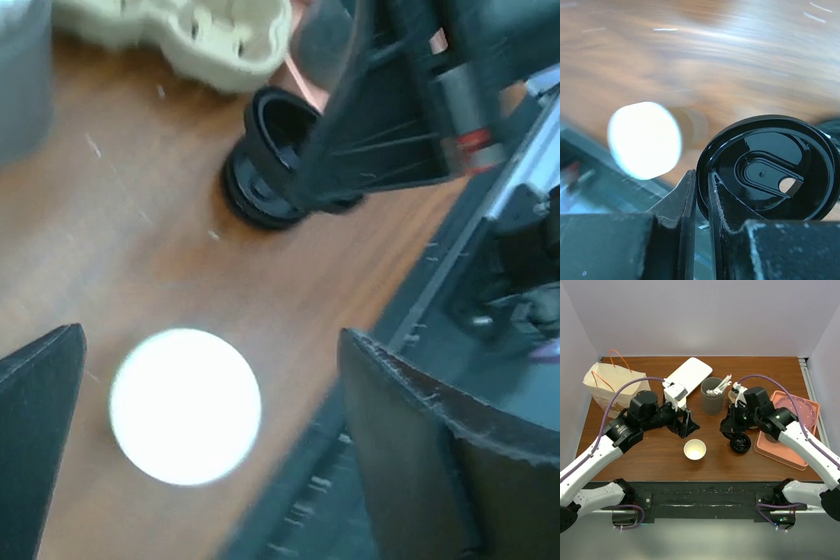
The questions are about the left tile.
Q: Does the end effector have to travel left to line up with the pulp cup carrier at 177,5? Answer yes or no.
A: yes
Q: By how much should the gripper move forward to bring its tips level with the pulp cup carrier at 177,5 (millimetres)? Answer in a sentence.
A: The remaining forward travel before the fingers are even with the pulp cup carrier at 177,5 is 336 mm.
